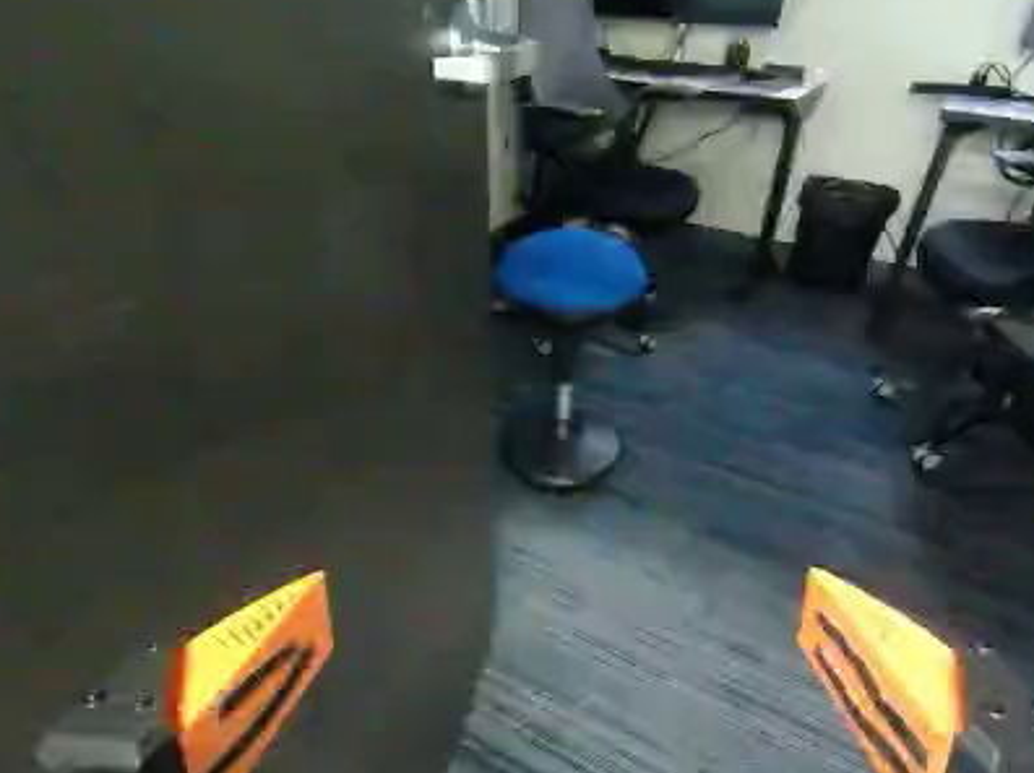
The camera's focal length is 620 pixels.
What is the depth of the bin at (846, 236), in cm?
245.7
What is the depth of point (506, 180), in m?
2.751
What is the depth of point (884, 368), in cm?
211.9
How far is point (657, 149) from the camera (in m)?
2.932
